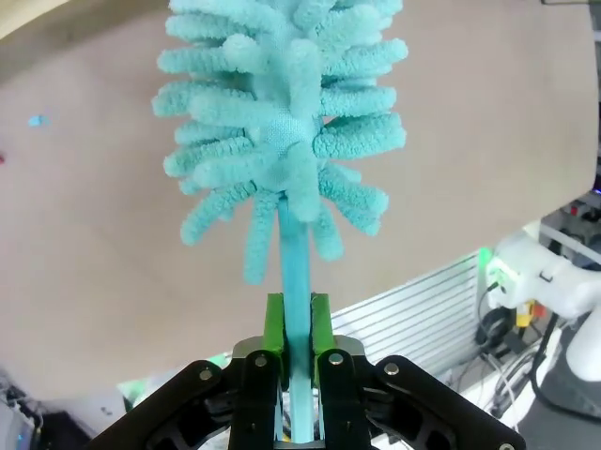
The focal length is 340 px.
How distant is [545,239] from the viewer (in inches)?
67.21

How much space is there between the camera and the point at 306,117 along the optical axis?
0.320ft

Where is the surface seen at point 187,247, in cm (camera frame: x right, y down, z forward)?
(-12.9, 1.9, 37.0)

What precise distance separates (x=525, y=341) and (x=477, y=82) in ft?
2.649

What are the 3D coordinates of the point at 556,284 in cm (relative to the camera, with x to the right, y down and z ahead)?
(53.4, 11.4, 56.8)

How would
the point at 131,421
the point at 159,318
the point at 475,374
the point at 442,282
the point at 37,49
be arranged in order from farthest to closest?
the point at 475,374, the point at 442,282, the point at 159,318, the point at 37,49, the point at 131,421

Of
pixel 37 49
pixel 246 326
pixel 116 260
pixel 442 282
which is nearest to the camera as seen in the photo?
pixel 37 49

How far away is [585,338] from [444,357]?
0.433 meters

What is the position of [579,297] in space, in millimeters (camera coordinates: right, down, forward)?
(567, 138, 519)

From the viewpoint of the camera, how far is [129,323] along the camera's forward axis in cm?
38.4

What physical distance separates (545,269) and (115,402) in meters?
1.959

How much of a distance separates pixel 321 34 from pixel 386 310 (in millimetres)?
672

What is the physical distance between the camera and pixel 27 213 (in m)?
0.296

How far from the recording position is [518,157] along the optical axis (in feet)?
1.535

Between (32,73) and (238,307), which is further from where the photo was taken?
(238,307)

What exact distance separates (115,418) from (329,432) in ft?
6.786

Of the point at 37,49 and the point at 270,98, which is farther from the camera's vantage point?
the point at 37,49

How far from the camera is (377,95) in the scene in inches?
4.05

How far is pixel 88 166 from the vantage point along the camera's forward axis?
0.304 meters

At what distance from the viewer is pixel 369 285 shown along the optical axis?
1.534 ft

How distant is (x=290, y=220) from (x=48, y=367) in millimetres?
494

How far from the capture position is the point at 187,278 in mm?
385

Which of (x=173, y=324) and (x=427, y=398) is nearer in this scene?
(x=427, y=398)
